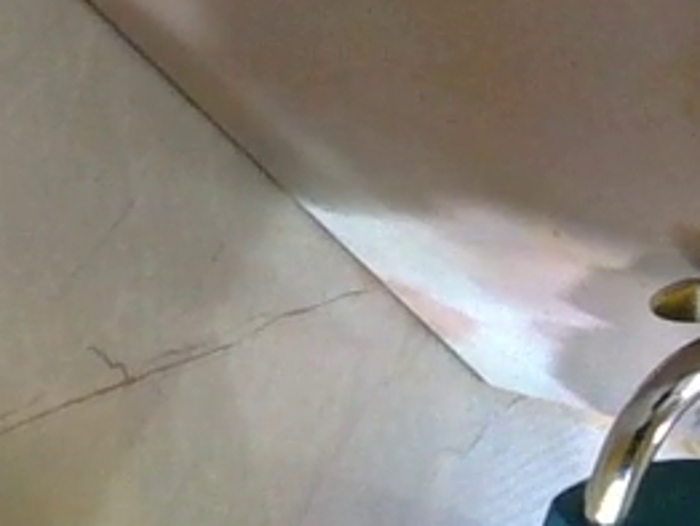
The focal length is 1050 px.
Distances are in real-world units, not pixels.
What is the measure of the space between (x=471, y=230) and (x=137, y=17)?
4.1 cm

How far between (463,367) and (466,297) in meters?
0.07

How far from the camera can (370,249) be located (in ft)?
0.42

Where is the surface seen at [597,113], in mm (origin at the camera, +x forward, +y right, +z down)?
(73, 18, -11)

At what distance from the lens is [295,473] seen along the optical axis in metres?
0.14

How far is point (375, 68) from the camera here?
80mm

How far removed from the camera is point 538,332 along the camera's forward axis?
5.48 inches

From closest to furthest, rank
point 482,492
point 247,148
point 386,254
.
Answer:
point 247,148 → point 386,254 → point 482,492

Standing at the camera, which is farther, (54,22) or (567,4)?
(54,22)

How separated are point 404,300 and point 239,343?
37mm

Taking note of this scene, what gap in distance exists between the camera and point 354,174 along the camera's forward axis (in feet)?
0.34

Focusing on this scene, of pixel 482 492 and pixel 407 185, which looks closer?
pixel 407 185

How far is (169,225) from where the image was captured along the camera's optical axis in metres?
0.10

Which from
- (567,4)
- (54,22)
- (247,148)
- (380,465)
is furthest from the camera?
(380,465)

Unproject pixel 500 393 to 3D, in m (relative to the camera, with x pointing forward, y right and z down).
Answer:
(0.228, 0.033, 0.028)

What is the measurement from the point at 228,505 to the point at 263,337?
21 millimetres

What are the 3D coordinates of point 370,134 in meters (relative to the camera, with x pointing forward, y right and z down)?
(0.094, 0.002, -0.012)

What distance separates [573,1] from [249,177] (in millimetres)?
59

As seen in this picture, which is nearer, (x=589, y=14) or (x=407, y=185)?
(x=589, y=14)

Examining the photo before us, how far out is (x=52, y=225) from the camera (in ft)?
0.29

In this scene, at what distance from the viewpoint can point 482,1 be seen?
2.57 inches

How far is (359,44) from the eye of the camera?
7.7 centimetres

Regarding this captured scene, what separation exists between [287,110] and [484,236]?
2.6 cm
